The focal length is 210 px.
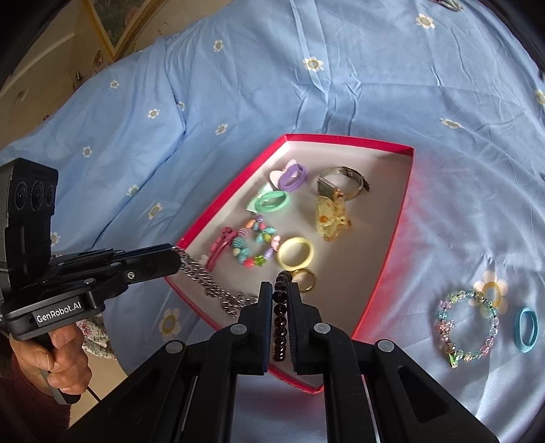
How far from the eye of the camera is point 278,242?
21.4 centimetres

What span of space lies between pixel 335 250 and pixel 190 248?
0.534ft

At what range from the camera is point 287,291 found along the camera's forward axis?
4.20 inches

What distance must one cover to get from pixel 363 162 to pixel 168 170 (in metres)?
0.54

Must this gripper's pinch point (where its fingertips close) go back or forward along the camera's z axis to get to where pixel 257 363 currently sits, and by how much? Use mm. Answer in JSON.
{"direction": "back", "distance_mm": 67}

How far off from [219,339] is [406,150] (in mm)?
276

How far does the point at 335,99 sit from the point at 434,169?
289 mm

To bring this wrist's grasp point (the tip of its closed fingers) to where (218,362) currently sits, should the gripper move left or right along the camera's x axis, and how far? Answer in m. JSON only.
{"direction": "left", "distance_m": 0.020}

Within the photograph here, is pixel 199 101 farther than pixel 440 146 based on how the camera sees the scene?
Yes

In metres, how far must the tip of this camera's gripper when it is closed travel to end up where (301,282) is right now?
0.05

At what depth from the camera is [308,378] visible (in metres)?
0.11

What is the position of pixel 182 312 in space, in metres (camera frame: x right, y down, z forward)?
(-0.100, 0.084, 0.195)

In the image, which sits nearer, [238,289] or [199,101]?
[238,289]

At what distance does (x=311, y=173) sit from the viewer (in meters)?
0.26

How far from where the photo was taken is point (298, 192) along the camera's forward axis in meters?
0.25

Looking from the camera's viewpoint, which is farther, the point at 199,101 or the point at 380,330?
the point at 199,101

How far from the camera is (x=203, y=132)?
592mm

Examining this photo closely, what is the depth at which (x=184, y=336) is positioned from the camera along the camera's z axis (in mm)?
177

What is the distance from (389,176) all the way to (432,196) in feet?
0.19

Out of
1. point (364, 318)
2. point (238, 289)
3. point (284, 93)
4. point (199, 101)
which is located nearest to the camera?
point (364, 318)

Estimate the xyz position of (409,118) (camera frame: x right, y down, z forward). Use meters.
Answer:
(0.233, -0.201, 0.270)

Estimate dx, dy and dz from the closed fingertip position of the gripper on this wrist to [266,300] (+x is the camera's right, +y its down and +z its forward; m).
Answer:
(-0.006, -0.005, -0.034)

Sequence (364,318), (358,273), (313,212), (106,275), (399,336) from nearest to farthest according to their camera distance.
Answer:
(106,275) → (399,336) → (364,318) → (358,273) → (313,212)

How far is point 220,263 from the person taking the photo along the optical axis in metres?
0.22

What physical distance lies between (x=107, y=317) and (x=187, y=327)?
9.14 inches

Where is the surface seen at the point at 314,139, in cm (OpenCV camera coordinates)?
(5.9, -14.3, 29.2)

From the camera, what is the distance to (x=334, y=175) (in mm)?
249
